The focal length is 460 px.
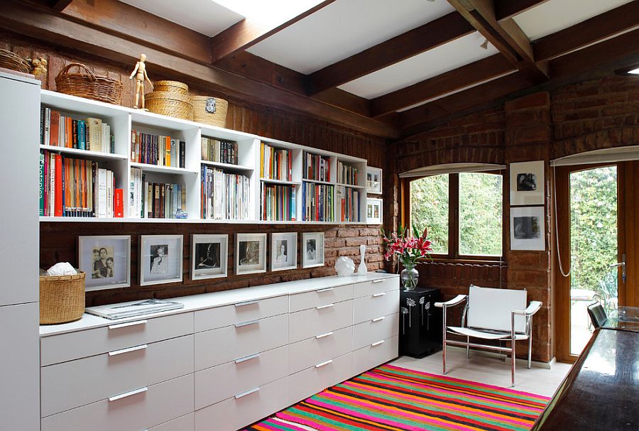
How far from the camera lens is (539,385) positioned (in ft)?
13.1

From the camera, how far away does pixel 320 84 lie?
393cm

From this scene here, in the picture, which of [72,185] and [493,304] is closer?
[72,185]

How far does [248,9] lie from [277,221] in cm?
154

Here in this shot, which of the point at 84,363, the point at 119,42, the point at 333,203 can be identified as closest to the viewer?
the point at 84,363

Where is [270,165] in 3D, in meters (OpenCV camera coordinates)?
(-0.38, -0.39, 3.57)

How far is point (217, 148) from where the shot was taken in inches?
128

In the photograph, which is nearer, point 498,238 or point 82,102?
point 82,102

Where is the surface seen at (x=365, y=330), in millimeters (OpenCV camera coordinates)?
(416, 1045, 4207)

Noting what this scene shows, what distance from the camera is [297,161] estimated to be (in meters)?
3.81

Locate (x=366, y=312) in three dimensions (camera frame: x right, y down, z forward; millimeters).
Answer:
(430, 879, 4219)

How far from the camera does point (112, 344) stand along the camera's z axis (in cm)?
233

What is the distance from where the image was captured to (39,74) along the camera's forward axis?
2400mm

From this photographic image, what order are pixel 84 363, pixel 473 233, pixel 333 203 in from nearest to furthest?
pixel 84 363 → pixel 333 203 → pixel 473 233

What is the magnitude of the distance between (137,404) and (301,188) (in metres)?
2.02

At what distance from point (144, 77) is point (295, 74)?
1447mm

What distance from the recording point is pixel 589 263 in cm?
453

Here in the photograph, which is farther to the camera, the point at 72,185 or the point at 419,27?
the point at 419,27

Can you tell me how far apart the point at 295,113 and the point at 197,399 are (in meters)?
2.51

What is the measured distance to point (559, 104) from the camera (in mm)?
4473

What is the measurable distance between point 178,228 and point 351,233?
2124 mm

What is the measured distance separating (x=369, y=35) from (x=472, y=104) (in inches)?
70.8

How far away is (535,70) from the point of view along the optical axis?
13.1 feet
